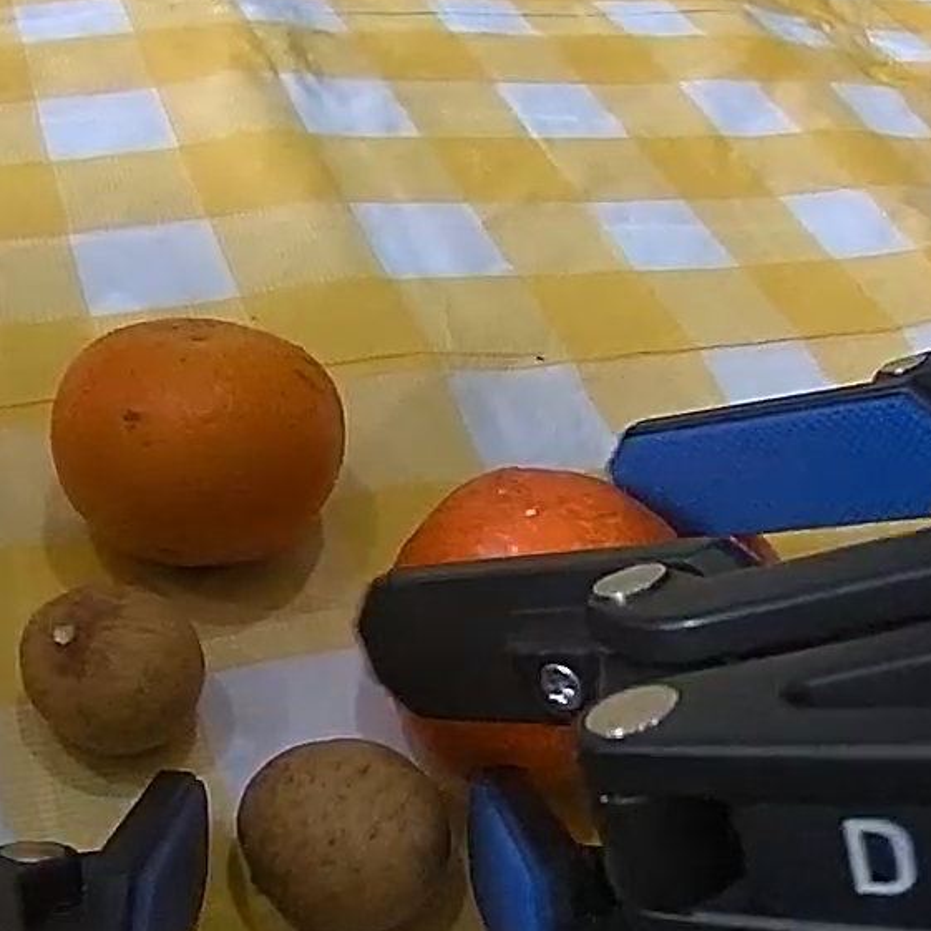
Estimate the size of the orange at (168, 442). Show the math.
Actual span ≈ 4.5 cm
Edge pixels: (50, 442), (344, 442)
Span in the image = 344 − 50 = 294 px
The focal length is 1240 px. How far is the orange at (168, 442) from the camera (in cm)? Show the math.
Depth = focal length × actual span ÷ span in the image = 1240 × 4.5 ÷ 294 = 19.0 cm
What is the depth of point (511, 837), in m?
0.12
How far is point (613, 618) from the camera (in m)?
0.11
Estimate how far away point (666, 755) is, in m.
0.08
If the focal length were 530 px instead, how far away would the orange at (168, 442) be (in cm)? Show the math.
Depth = focal length × actual span ÷ span in the image = 530 × 4.5 ÷ 294 = 8.1 cm
